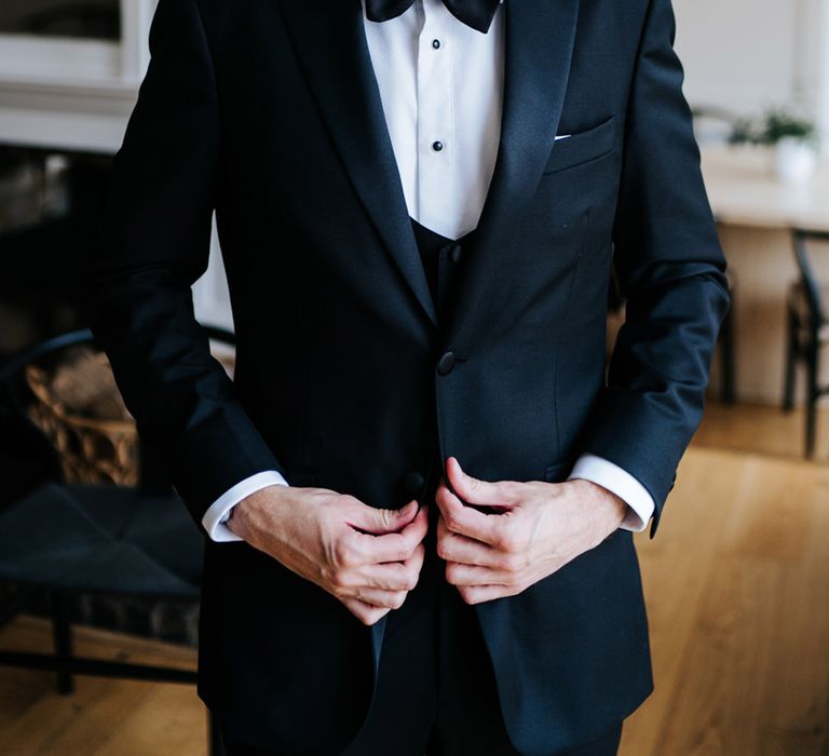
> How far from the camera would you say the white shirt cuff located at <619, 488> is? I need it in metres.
Estimated at 1.745 metres.
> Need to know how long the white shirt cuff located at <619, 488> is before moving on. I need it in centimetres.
It comes to about 8.6 centimetres.
